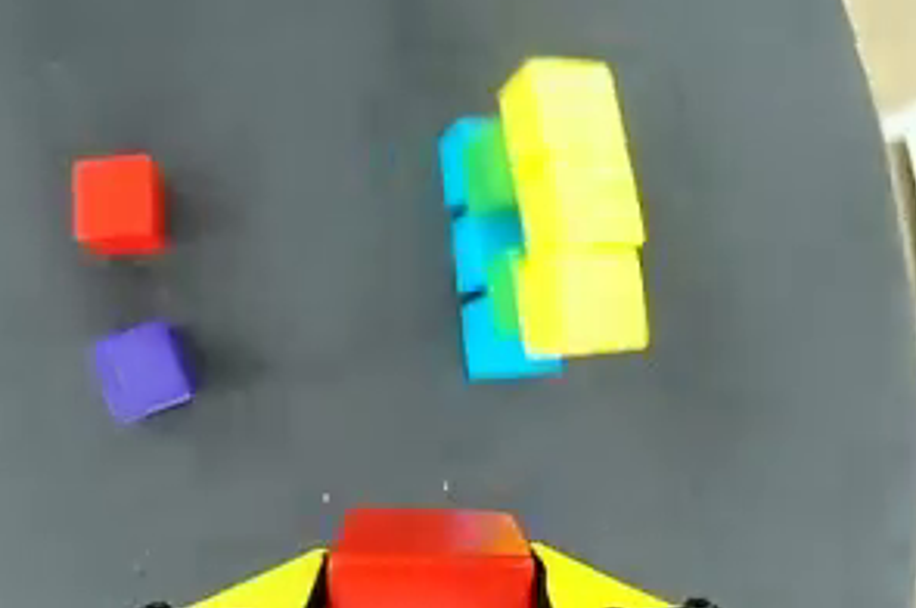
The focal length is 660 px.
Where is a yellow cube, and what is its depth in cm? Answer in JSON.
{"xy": [579, 296], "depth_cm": 19.4}
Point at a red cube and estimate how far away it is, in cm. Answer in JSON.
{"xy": [116, 187], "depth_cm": 21.3}
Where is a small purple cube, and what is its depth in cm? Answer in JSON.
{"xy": [138, 364], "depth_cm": 20.9}
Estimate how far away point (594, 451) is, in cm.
28.4
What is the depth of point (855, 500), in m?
0.33
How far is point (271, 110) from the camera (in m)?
0.26
